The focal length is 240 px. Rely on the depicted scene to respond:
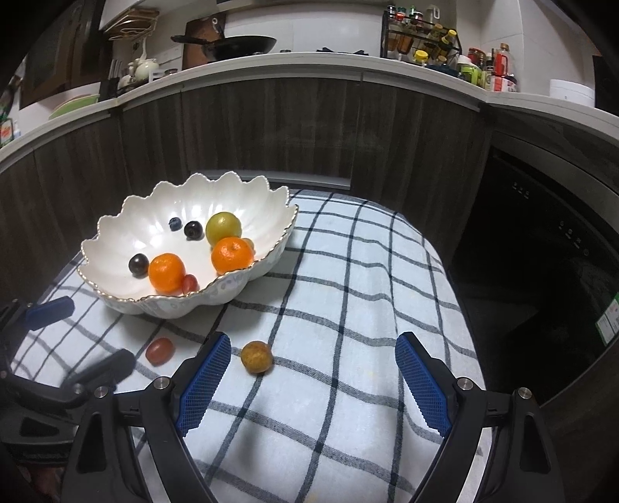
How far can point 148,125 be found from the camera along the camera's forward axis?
0.64m

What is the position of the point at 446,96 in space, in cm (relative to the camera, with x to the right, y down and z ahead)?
(37.7, -48.0, 46.4)

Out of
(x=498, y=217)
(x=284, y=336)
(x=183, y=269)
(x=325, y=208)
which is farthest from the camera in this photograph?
(x=498, y=217)

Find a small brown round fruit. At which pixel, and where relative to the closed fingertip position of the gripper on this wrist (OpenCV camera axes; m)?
(256, 356), offset (-0.044, 0.031, 0.040)

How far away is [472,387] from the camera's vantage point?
63 millimetres

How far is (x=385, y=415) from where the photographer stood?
0.14 m

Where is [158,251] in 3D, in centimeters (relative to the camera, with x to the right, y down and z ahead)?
(-22.1, -2.2, 28.9)

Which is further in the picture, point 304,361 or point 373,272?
point 373,272

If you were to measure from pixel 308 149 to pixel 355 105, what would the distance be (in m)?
0.20

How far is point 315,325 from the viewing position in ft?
0.71

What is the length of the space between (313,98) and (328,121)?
0.09 m

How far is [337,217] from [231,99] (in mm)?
565

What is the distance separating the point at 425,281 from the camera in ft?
0.87

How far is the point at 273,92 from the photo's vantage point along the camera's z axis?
0.56 meters

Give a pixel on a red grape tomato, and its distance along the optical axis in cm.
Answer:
(159, 351), 17.0 cm

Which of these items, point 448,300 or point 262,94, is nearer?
point 448,300

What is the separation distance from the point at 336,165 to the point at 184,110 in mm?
570

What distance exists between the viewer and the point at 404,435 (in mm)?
129

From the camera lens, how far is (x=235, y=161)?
28.26 inches

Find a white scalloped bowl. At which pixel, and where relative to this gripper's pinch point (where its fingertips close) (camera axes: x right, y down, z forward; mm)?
(112, 248), offset (-279, -62, 113)
